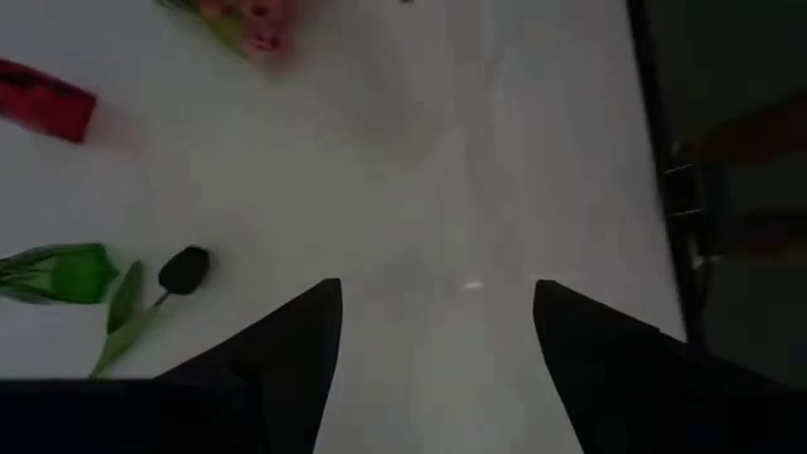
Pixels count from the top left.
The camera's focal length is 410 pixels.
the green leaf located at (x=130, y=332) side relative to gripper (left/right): Left.
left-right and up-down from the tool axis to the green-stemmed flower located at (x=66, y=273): Left: 12 in, then down: 4 in.
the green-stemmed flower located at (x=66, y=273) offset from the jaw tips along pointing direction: 9 in.
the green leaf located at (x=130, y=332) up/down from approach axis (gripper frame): Down: 7 in.
